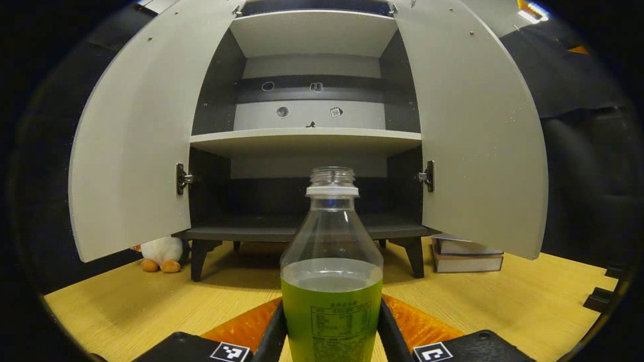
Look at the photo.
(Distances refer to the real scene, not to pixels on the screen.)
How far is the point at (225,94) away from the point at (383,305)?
~63.3 cm
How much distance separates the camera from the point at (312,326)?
~8.5 cm
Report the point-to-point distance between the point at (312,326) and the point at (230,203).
~58.4 cm
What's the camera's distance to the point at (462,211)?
~26.6 cm
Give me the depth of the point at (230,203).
~60.3 cm
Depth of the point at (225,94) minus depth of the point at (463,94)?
~27.5 cm
